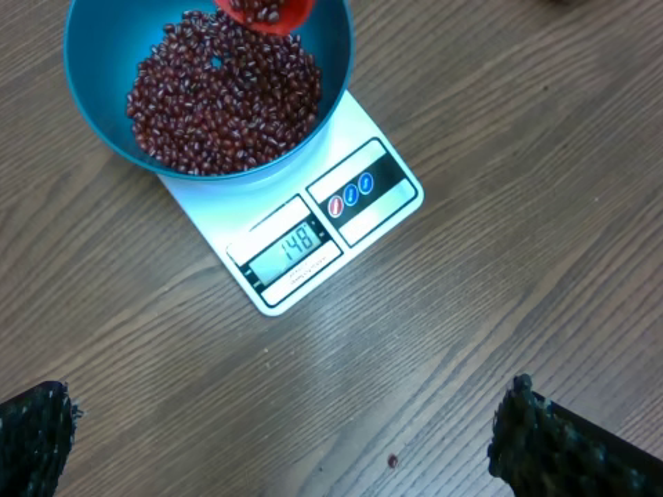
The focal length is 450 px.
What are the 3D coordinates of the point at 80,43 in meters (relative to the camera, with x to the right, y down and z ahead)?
(-0.150, -0.123, 0.254)

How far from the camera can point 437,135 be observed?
1.218 ft

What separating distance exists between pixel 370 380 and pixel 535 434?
25.8 centimetres

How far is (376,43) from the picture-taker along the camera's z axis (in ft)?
1.237

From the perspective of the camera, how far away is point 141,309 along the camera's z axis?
12.87 inches

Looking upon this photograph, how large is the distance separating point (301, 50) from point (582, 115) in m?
0.240

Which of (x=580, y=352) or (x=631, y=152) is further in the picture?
(x=631, y=152)

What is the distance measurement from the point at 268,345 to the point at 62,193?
0.654 ft

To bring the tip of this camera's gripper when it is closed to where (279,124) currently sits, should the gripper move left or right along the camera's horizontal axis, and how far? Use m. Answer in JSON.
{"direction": "left", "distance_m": 0.025}

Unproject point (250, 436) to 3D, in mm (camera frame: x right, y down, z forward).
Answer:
(-60, 138, 323)

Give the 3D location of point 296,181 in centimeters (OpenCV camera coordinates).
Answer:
(-2.7, -4.9, 33.1)

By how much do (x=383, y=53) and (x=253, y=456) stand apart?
0.334 m

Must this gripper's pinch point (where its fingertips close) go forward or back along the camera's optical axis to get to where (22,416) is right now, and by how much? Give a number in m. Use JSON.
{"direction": "back", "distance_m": 0.020}

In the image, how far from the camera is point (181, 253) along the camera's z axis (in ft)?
1.102

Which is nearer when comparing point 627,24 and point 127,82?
point 127,82

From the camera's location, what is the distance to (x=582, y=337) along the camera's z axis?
361mm

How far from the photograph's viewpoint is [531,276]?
14.29 inches

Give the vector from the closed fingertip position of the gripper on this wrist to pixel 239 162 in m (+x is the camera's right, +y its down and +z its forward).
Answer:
(-0.051, -0.090, 0.193)

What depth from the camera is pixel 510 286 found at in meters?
0.360

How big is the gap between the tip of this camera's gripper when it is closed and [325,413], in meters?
0.253

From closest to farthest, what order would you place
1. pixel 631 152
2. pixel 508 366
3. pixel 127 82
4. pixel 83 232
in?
1. pixel 127 82
2. pixel 83 232
3. pixel 508 366
4. pixel 631 152

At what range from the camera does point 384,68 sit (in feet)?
1.229

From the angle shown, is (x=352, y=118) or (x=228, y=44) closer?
(x=228, y=44)

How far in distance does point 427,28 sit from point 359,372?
288 millimetres

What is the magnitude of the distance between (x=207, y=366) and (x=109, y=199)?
15.0cm

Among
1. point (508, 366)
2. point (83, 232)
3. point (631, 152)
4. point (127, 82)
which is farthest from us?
point (631, 152)

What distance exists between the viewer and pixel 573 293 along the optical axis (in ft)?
1.198
